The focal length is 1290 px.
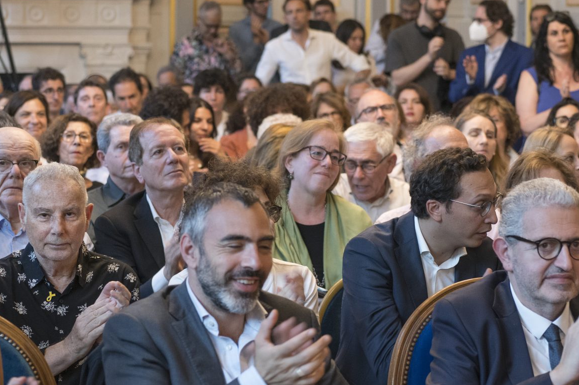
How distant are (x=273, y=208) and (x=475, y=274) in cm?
57

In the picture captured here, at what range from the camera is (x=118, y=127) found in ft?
15.2

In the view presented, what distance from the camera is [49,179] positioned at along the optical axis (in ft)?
10.8

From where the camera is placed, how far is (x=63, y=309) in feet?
10.6

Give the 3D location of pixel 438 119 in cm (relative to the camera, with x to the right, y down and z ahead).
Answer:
(55, -27, 481)

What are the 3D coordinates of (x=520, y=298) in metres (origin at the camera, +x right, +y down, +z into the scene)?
(0.48, 0.22, 2.72)

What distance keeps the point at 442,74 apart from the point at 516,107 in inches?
45.0

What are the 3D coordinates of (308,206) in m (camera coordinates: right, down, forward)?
(0.06, 0.04, 4.11)

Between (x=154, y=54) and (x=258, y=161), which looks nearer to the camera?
(x=258, y=161)

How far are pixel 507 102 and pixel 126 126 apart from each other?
168 cm

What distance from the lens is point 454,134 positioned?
13.8 feet

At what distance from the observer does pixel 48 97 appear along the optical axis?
23.9 feet

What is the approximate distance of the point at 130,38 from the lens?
35.0 ft

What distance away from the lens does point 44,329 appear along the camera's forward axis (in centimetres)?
320

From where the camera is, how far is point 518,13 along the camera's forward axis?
10.3 m

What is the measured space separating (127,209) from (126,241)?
140 mm

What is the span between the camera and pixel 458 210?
327 centimetres

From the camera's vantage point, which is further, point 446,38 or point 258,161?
point 446,38

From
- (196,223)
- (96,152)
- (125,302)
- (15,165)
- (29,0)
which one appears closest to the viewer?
(196,223)

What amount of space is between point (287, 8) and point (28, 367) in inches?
254

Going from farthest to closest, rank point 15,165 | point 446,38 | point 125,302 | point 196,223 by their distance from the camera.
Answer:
1. point 446,38
2. point 15,165
3. point 125,302
4. point 196,223

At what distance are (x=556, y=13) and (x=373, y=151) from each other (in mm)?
2870

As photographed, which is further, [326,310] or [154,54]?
[154,54]
